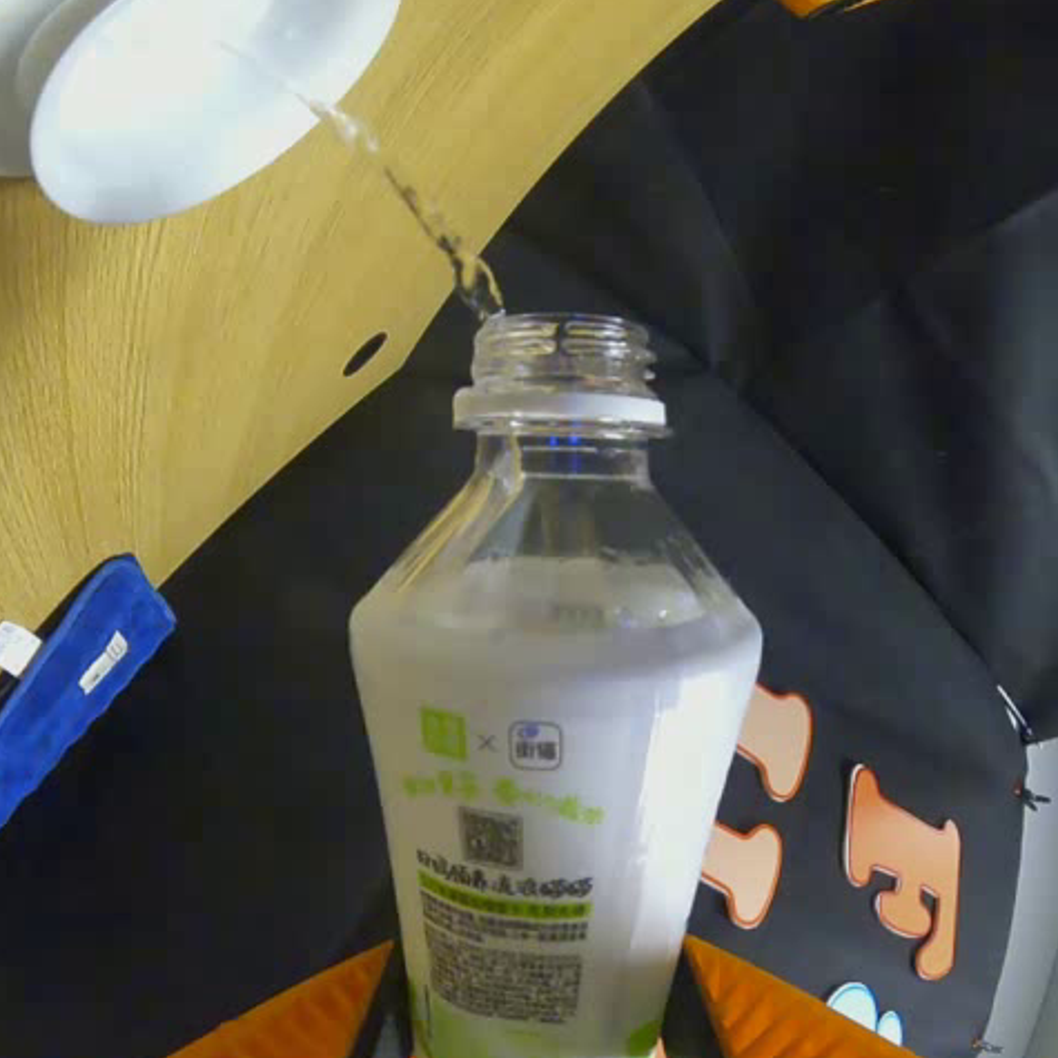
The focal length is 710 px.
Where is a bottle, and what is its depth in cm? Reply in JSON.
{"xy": [557, 635], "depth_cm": 8.0}
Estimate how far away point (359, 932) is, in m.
0.47
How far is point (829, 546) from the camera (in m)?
0.86
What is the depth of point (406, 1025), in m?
0.12
